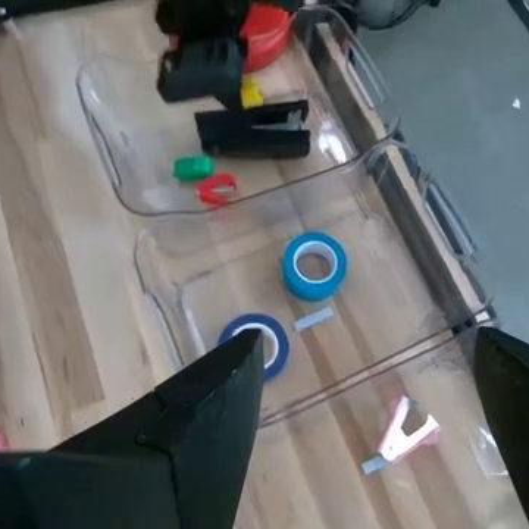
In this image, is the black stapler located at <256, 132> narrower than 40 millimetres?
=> nope
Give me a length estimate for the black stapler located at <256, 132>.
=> 108 millimetres
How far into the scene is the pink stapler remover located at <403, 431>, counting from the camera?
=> 433 millimetres
